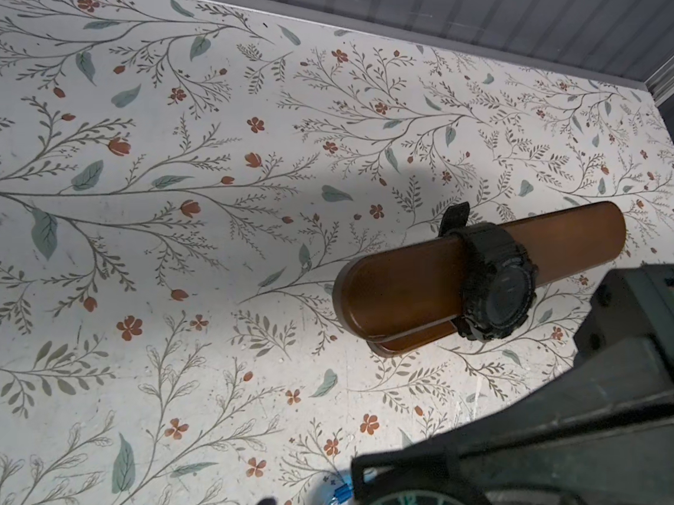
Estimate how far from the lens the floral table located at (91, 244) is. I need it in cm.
34.4
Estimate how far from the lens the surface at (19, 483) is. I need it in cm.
27.4
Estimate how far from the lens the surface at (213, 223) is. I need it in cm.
37.3
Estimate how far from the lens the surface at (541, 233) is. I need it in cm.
24.6
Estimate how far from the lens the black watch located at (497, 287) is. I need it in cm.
21.4
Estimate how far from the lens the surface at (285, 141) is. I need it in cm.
42.5
